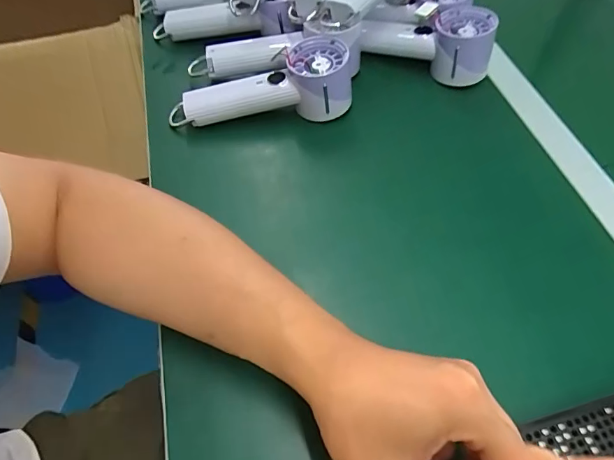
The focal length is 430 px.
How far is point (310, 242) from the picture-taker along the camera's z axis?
1.386 feet

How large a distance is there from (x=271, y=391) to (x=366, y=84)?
13.55 inches

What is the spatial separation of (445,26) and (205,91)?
266 millimetres

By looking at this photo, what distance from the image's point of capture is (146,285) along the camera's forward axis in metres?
0.28

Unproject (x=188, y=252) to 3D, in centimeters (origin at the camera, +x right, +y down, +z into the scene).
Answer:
(-7.8, 1.5, 27.9)

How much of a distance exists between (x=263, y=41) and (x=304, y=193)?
198 mm

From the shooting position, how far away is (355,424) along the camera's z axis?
8.68 inches

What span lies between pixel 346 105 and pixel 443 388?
0.32 metres

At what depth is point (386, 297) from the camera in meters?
0.45

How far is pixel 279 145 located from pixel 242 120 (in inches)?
1.96

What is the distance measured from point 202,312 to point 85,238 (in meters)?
0.10

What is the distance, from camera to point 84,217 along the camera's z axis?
298 millimetres

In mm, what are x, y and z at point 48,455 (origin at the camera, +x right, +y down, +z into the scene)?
(-249, 217, 411)

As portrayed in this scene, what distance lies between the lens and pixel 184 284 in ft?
0.89

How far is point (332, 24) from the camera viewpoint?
0.43 m

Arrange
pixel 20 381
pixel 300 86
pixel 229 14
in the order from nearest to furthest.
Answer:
pixel 300 86 → pixel 229 14 → pixel 20 381

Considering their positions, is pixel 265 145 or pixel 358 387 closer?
pixel 358 387

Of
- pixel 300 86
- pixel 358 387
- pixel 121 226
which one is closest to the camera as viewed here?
pixel 358 387

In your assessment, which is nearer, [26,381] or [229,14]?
[229,14]

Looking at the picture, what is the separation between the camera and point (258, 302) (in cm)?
26.4

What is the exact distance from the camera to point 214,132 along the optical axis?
0.45m

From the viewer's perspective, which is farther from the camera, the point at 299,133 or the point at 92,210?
the point at 299,133

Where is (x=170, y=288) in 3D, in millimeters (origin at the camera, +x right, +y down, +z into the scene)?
(-88, 38, 276)
